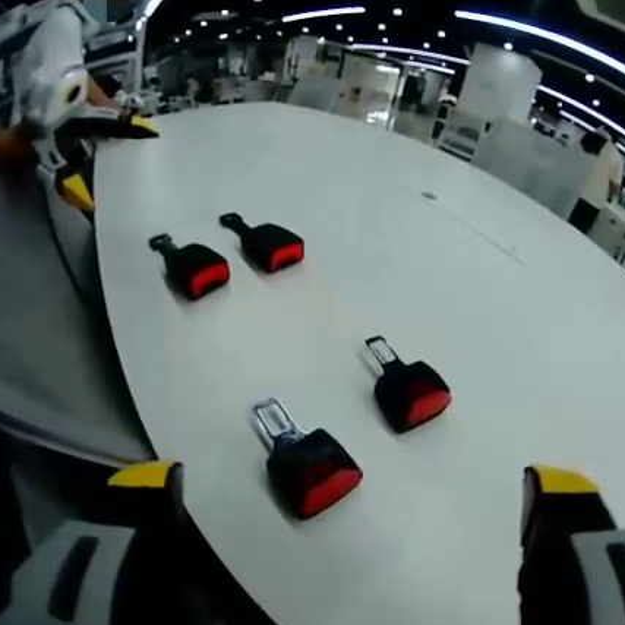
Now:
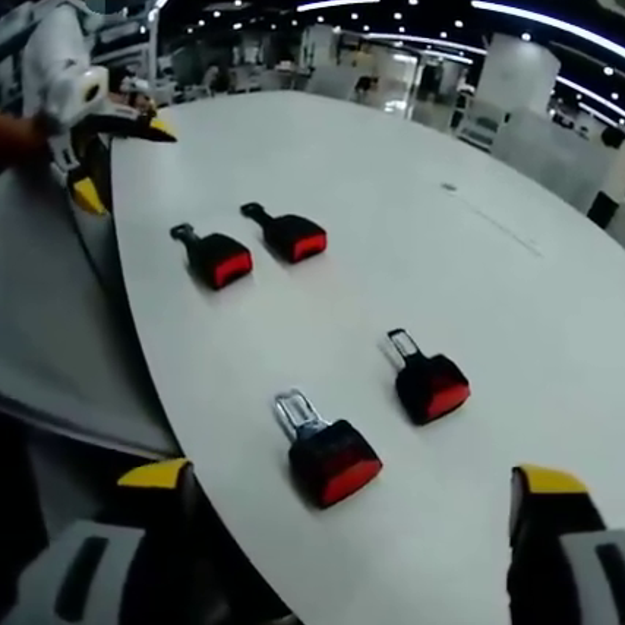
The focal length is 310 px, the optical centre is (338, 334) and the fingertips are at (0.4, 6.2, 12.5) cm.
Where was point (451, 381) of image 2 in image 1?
[431, 388]
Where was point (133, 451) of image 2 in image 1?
[110, 463]
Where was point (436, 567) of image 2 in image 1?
[424, 575]
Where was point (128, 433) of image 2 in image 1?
[105, 445]
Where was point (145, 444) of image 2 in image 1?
[122, 456]
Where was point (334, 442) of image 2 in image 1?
[312, 452]
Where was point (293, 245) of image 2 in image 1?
[270, 254]
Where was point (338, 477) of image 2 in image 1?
[317, 487]
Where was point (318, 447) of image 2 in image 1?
[296, 456]
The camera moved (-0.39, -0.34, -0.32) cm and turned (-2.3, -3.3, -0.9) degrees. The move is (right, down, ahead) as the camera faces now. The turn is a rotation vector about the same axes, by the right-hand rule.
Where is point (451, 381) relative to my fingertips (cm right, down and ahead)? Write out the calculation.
Match in image 1: (431, 388)
Lens distortion: small
Without the rotation = (431, 388) rotated by (2.3, 3.3, 0.9) degrees = (449, 378)
Parallax in y = 378 - 381 = -3 px, too small to triangulate
Depth by eye ~ 23.0 cm
Right of the camera ~ 8.8 cm
Down from the camera ~ 3.7 cm
From the fingertips = (right, down, depth) - fingertips = (8.8, 3.7, 23.0) - (0.4, 6.2, 12.5) = (8.4, -2.5, 10.5) cm
Would the fingertips close on that exact spot? no
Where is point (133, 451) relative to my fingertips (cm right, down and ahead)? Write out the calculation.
Match in image 1: (110, 463)
Lens distortion: too large to triangulate
Depth by eye ~ 16.4 cm
Right of the camera ~ -13.7 cm
Down from the camera ~ 7.9 cm
From the fingertips = (right, down, depth) - fingertips = (-13.7, 7.9, 16.4) - (0.4, 6.2, 12.5) = (-14.1, 1.7, 3.9) cm
Would the fingertips close on that exact spot? no
